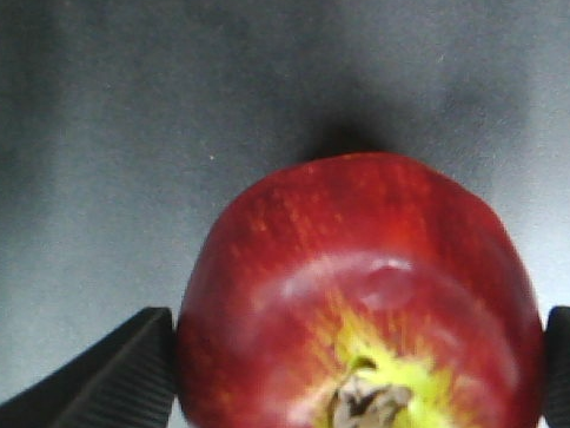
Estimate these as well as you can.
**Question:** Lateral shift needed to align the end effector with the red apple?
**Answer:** About 1 mm left.

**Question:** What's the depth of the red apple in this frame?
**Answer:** Depth: 99 mm.

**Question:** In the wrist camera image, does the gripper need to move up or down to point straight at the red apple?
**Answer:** Go up.

